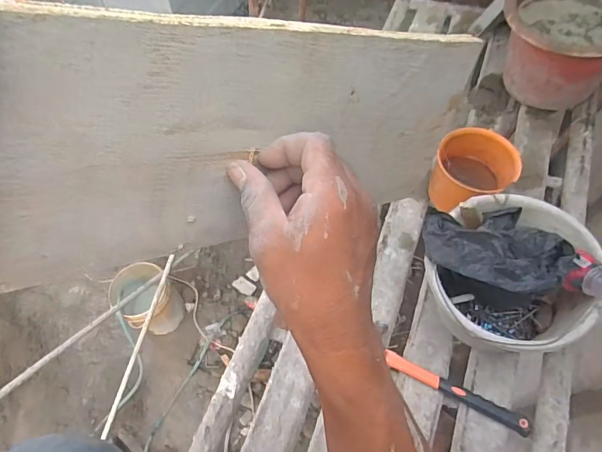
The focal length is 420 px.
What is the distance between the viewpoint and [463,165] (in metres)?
0.82

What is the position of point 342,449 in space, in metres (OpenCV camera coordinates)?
(0.026, 0.142, 0.265)

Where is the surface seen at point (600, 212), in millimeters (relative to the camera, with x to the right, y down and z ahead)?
(1126, -50, 1652)

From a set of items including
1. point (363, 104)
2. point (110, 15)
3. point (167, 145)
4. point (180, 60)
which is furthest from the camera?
point (363, 104)

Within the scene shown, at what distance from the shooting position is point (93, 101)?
212 millimetres

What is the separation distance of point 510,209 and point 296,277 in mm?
545

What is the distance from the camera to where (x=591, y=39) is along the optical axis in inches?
34.78

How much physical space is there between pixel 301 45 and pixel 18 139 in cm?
16.3

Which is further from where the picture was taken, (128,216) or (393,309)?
(393,309)

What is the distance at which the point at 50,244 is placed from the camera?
0.24 m

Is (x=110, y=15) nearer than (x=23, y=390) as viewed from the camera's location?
Yes

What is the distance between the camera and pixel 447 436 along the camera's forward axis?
2.226 ft

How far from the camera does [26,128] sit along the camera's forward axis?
0.658ft

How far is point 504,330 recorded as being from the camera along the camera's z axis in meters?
0.68

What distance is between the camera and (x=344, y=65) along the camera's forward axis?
29.0 centimetres

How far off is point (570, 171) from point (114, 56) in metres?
0.94

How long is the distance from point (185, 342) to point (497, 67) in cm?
192.8

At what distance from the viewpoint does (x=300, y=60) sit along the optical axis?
265mm

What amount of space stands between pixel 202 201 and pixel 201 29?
0.362ft

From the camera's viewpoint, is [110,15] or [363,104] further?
[363,104]

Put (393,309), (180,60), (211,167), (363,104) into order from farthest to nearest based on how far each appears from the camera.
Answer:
1. (393,309)
2. (363,104)
3. (211,167)
4. (180,60)

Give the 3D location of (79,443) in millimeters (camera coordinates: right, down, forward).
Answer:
(-163, 160, 297)

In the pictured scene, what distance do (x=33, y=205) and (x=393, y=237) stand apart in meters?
0.69
